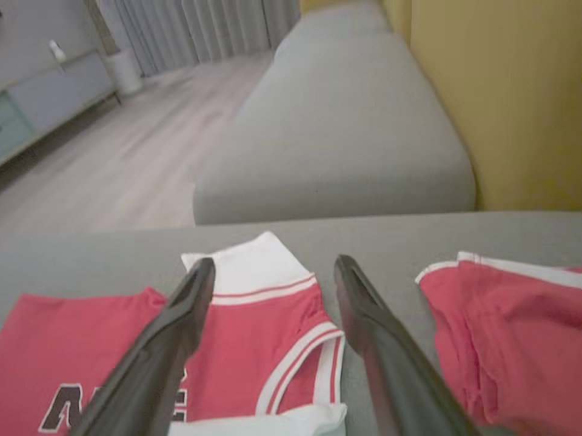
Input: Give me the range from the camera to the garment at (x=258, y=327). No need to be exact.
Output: ~29cm
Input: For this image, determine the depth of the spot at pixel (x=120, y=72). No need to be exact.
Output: ~301cm
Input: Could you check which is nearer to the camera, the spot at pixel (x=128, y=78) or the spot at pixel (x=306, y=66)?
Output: the spot at pixel (x=306, y=66)
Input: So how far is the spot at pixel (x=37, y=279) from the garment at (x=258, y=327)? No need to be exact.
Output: ~39cm
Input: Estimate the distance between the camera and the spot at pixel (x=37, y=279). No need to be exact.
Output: ~43cm
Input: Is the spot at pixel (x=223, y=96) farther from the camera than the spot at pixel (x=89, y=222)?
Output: yep
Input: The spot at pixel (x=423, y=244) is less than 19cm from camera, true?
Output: nope
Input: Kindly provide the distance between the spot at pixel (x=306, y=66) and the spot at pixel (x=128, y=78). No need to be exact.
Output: ~281cm
